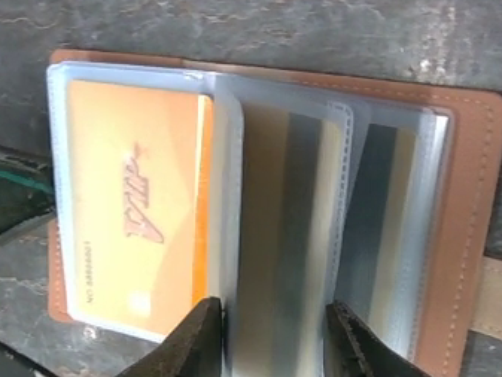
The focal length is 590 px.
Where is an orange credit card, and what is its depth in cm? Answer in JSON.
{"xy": [140, 142], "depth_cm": 18.9}
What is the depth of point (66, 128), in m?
0.20
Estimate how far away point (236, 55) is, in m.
0.18
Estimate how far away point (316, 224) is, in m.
0.16
